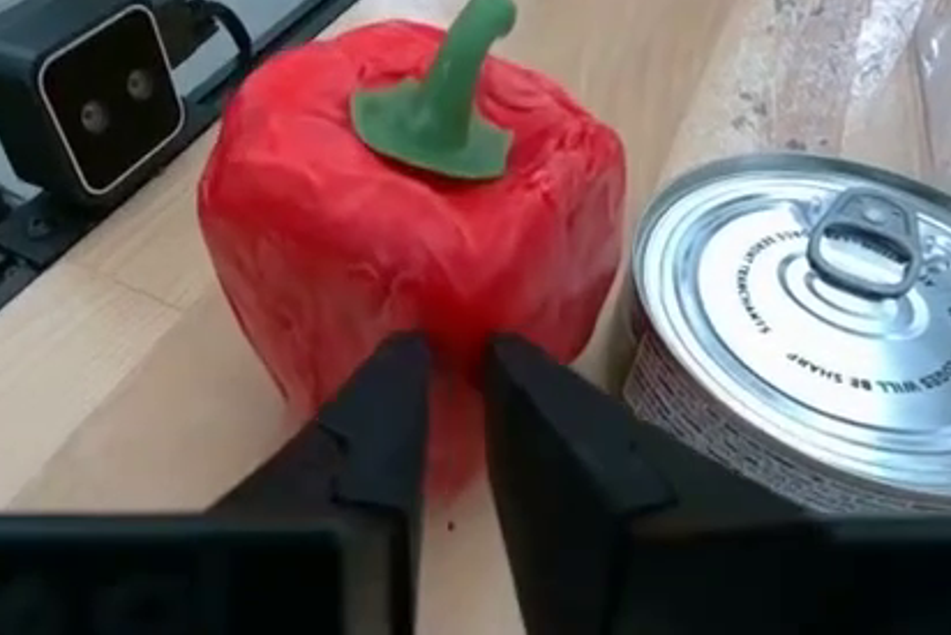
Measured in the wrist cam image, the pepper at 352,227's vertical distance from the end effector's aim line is 21 millimetres up.
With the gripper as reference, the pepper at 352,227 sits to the left.
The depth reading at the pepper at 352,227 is 99 millimetres.
